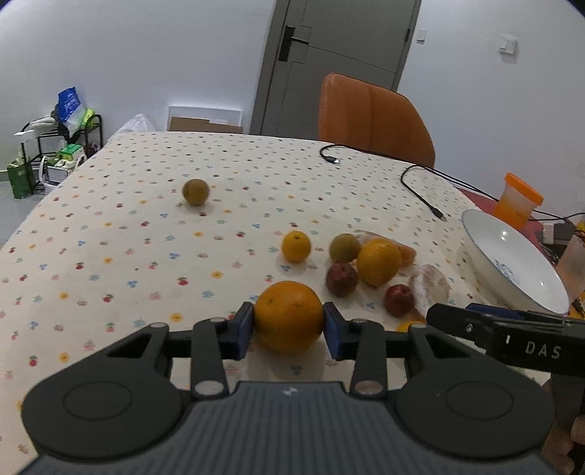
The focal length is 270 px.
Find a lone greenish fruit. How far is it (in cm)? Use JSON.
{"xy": [196, 191], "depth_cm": 24.7}
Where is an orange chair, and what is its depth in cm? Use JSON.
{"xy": [373, 117], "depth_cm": 68.0}
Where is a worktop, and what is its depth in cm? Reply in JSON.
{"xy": [146, 234], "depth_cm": 20.9}
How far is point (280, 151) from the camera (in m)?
0.427
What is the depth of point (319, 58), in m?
1.340
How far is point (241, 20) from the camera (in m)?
1.133
